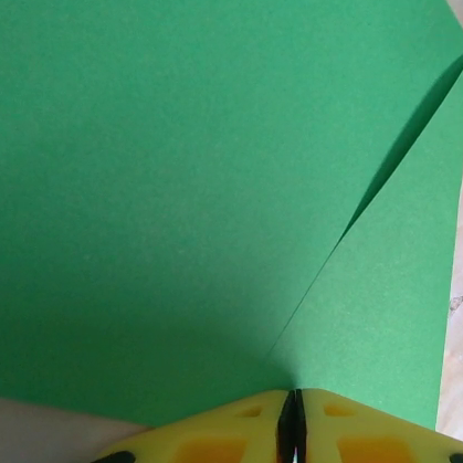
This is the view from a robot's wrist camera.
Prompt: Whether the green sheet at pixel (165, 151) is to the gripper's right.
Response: No

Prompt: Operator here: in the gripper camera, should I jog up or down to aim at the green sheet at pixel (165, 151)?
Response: It has to go up to point at the green sheet at pixel (165, 151).

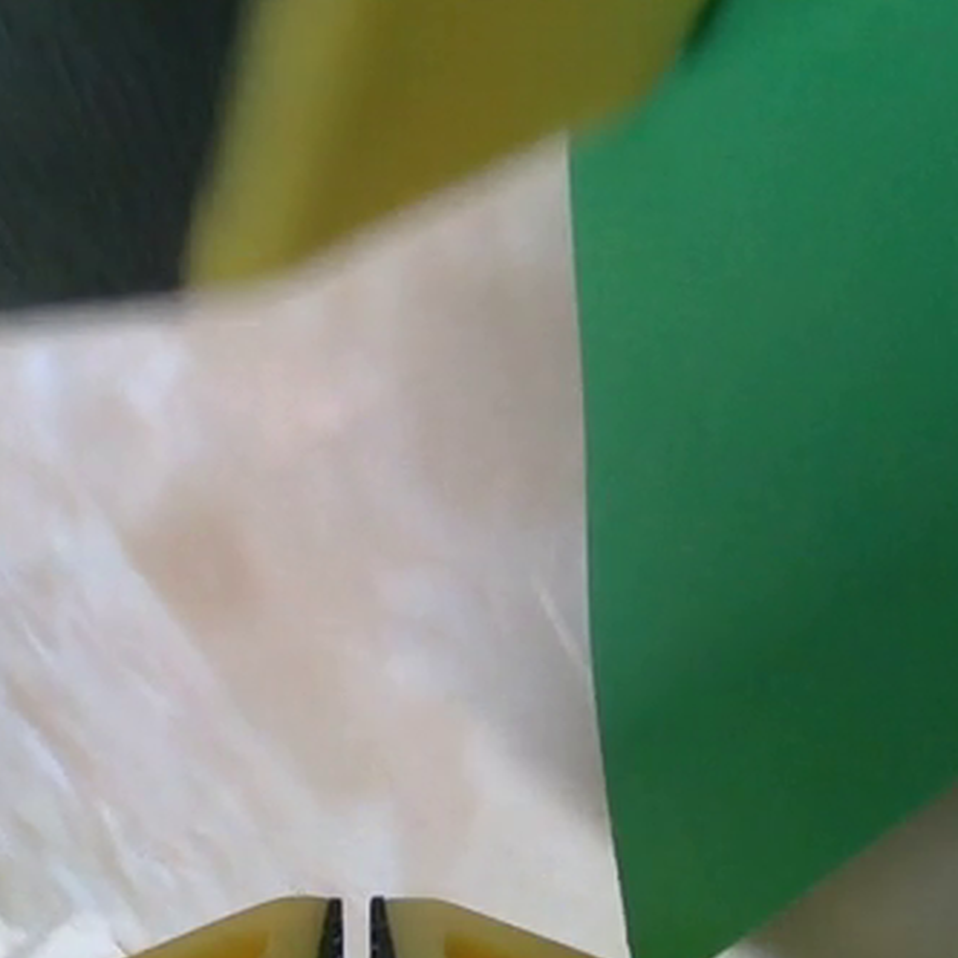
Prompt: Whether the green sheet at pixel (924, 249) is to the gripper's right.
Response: Yes

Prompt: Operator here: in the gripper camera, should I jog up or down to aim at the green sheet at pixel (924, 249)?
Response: It has to go up to point at the green sheet at pixel (924, 249).

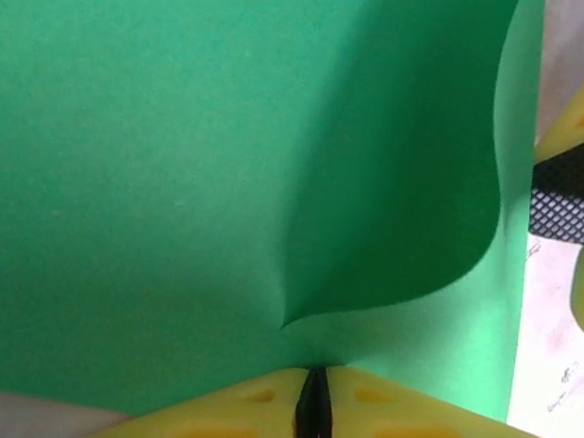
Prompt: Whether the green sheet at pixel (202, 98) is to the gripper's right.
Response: No

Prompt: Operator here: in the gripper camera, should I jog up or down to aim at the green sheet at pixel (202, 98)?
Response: It has to go up to point at the green sheet at pixel (202, 98).

